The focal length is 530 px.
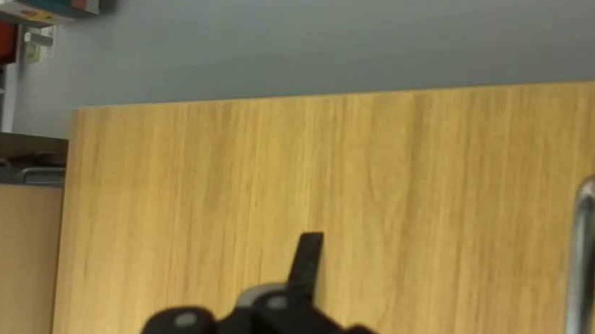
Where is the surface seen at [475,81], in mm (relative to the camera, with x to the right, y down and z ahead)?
(208, -100, 596)

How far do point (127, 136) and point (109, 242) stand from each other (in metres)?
0.08

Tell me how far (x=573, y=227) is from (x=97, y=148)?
14.43 inches

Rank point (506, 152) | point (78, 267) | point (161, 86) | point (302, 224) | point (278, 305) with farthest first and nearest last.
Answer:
point (161, 86)
point (78, 267)
point (302, 224)
point (506, 152)
point (278, 305)

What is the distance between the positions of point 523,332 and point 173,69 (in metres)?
0.95

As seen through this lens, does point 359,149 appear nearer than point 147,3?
Yes

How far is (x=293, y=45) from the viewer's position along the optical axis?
822mm

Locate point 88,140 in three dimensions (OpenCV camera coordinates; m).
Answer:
(-0.163, -0.020, 0.439)

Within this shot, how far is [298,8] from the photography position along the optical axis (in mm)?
818

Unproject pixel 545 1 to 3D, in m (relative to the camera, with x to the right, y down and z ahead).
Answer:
(0.267, -0.179, 0.545)

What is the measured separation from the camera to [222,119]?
0.33 m

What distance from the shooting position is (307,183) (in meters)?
0.27

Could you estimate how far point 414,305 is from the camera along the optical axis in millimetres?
223

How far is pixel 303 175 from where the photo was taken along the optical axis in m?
0.27

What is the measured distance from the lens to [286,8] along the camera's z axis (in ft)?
2.75

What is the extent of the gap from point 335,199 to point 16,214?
311 millimetres

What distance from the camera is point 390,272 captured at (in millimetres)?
233

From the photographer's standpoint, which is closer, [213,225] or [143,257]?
[213,225]

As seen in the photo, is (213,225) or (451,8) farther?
(451,8)

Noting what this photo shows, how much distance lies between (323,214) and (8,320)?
0.33m

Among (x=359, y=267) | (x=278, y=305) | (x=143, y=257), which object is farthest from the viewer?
(x=143, y=257)

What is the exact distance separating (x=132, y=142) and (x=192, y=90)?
0.62m

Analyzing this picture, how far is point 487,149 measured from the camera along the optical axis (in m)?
0.20
